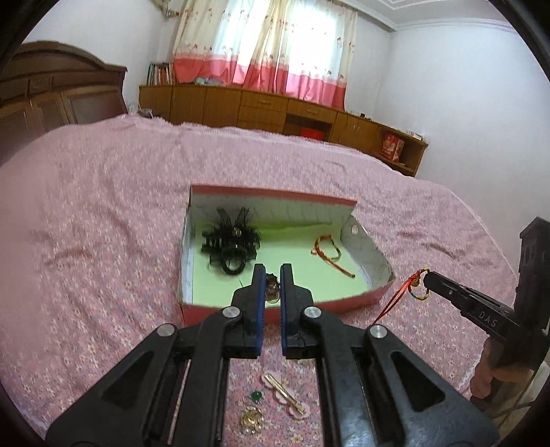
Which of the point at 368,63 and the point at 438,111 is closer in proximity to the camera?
the point at 438,111

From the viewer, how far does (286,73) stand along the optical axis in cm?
205.0

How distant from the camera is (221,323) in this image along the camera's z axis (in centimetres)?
7.0

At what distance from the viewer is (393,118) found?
2.17 metres

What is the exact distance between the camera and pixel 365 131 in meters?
2.13

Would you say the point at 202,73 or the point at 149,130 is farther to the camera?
the point at 202,73

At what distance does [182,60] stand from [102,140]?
1.97m

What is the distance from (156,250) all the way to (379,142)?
2489 mm

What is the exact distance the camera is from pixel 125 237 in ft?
0.86

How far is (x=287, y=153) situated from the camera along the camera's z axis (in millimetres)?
692

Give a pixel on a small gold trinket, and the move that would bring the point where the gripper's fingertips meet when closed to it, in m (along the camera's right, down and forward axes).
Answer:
(272, 291), offset (0.000, 0.006, -0.014)

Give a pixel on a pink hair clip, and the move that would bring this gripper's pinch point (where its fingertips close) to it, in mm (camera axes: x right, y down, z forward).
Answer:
(285,392), offset (13, 130, 20)

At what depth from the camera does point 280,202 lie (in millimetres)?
316

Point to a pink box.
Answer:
(320, 304)

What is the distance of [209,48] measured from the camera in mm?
1736

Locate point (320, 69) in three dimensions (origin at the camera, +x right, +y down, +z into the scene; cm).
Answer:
(60.1, -187.1, 210.0)

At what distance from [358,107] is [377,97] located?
393 millimetres

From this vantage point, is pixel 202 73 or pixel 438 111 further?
pixel 202 73

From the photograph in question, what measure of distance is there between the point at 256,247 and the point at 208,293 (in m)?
0.09

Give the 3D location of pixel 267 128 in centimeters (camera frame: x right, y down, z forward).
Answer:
(-5.1, -98.9, 214.2)

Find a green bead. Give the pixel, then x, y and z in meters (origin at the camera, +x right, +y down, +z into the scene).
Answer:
[256,396], at (-0.014, 0.167, 0.147)

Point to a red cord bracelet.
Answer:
(330, 254)
